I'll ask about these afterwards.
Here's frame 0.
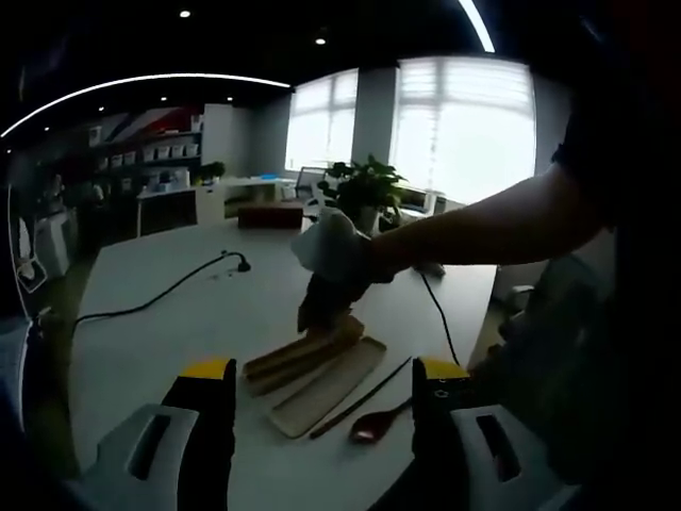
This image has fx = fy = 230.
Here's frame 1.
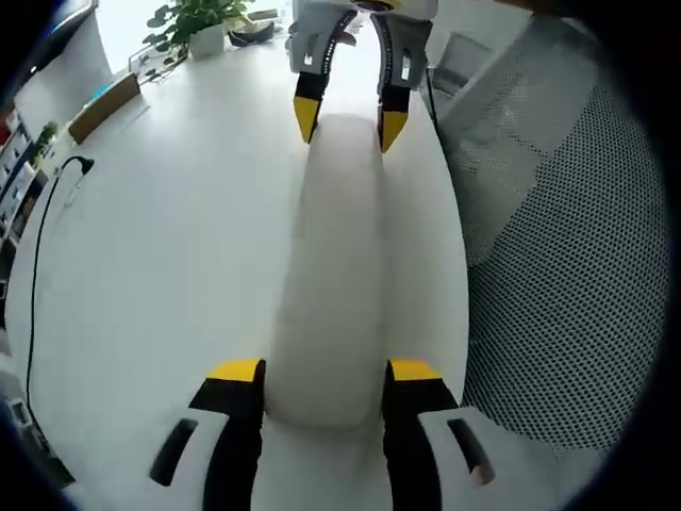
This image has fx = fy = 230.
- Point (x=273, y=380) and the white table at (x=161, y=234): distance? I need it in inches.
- 6.1 inches
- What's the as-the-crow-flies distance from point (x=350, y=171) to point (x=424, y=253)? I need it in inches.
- 3.0 inches
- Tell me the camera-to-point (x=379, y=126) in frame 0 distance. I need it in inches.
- 107.9 inches
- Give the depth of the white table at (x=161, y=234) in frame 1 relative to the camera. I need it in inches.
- 5.9 inches
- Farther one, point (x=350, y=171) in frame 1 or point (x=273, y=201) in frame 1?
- point (x=273, y=201) in frame 1
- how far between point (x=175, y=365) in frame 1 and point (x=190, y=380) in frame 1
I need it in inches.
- 0.6 inches
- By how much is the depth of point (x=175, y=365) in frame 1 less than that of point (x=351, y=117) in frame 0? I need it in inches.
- 119.0 inches
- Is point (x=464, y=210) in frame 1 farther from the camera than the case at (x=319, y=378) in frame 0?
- no
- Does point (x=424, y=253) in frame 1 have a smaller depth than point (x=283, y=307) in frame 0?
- yes
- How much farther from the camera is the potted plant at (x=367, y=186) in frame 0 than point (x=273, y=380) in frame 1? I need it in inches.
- 36.1 inches
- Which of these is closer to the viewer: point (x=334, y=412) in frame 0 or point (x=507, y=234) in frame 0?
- point (x=507, y=234) in frame 0
